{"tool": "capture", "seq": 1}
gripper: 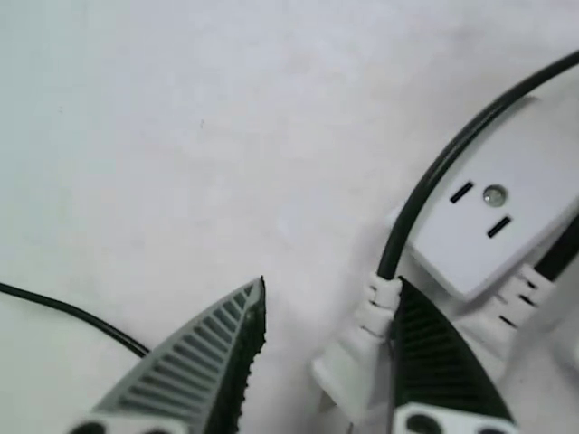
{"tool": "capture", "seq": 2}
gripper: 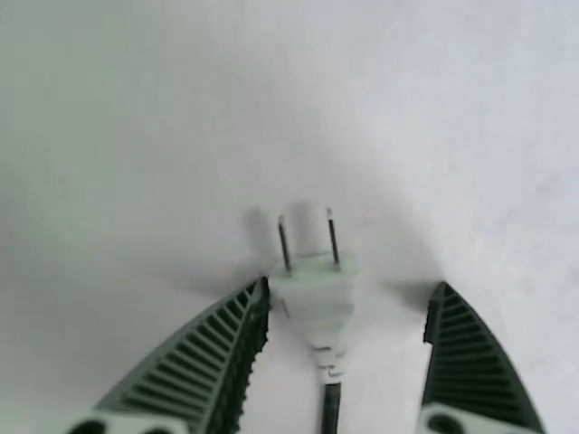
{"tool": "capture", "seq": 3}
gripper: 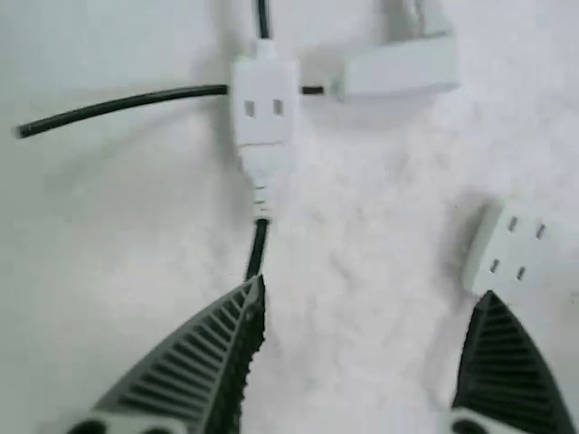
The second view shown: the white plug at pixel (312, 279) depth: 13.1 centimetres.
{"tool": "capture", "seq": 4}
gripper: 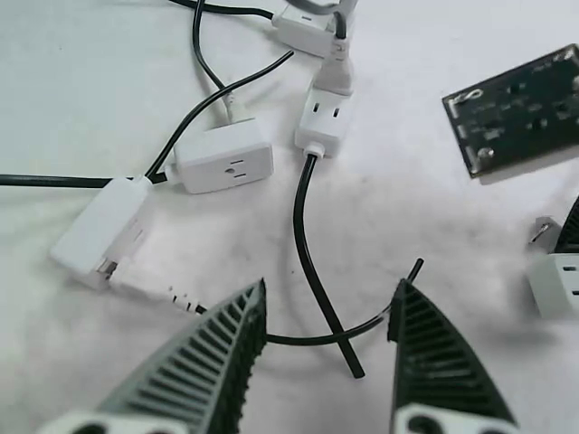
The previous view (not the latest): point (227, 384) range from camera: 9.2 centimetres.
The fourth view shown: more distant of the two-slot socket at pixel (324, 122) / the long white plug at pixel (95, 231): The two-slot socket.
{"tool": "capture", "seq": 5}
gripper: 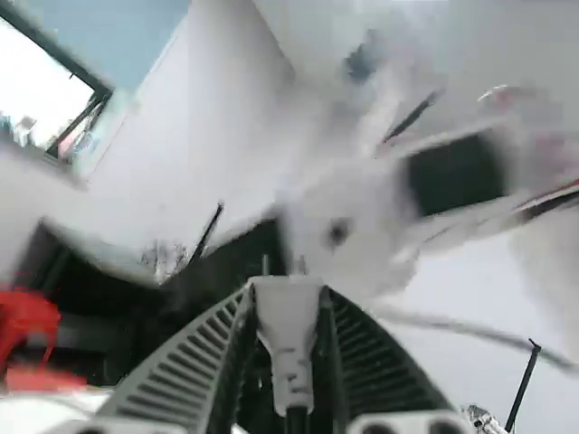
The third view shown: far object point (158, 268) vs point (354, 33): Point (158, 268).
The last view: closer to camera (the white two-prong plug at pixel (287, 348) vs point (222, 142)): The white two-prong plug at pixel (287, 348).
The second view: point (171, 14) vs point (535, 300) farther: Point (535, 300).
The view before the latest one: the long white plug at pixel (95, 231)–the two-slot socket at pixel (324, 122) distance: 13.2 centimetres.
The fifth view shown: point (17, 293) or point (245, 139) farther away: Point (245, 139).
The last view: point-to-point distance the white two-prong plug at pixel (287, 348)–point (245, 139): 268.4 centimetres.
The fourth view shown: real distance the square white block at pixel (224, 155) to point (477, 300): 14.7 centimetres.
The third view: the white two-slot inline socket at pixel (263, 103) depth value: 17.1 centimetres.
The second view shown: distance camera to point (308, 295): 13.2 centimetres.
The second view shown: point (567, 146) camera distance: 12.0 centimetres.
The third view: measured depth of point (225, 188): 20.6 centimetres.
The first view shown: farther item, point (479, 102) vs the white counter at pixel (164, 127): The white counter at pixel (164, 127).
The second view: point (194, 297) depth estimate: 14.2 centimetres.
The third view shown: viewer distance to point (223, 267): 21.7 centimetres.
